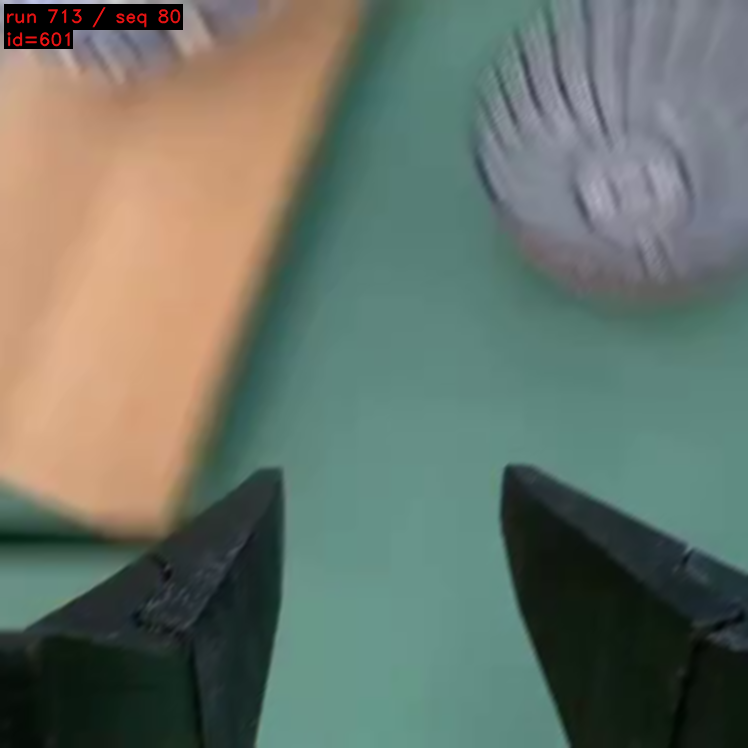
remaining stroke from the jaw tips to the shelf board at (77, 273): 0.21 m
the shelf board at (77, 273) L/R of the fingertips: Left
